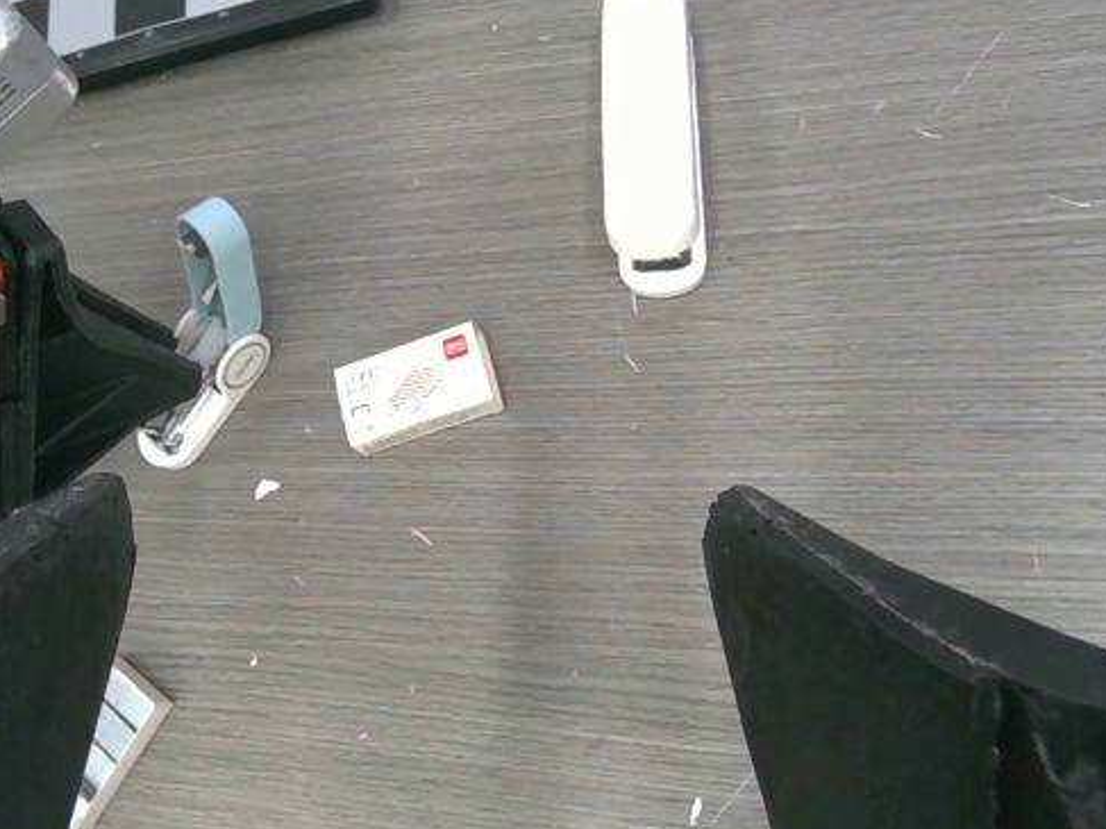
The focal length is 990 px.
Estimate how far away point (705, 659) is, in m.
0.308
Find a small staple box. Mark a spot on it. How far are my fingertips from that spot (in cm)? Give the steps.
Where the fingertips would meet: pixel (415, 508), depth ~ 14.9 cm
Small staple box: pixel (416, 389), depth ~ 34.2 cm
Ahead = object depth - fingertip depth = 34.2 - 14.9 = 19.3 cm
Right of the fingertips ~ -0.4 cm
Down from the fingertips ~ -1.8 cm
Distance = sqrt(ahead**2 + right**2 + down**2) = sqrt(19.3**2 + (-0.4)**2 + (-1.8)**2) = 19.4 cm
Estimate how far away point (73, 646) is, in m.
0.126
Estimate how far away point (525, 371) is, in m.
0.350
